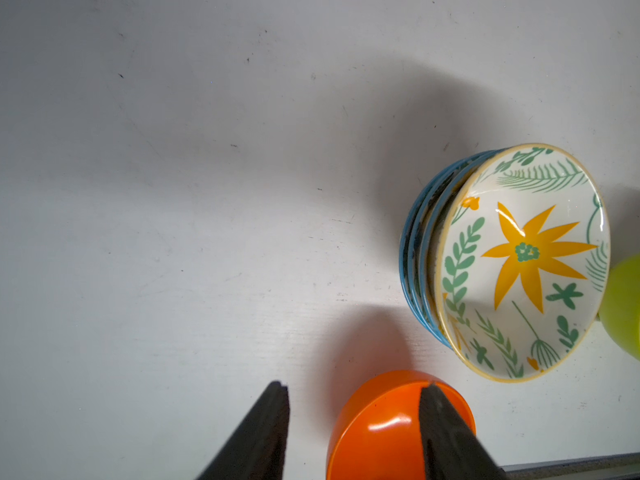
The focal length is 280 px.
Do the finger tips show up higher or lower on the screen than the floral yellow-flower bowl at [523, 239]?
Lower
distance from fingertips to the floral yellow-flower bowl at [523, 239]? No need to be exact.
Approximately 0.16 m
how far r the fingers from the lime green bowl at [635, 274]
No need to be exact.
Approximately 0.30 m
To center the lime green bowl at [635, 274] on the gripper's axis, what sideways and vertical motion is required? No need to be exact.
Right by 0.26 m, then down by 0.05 m
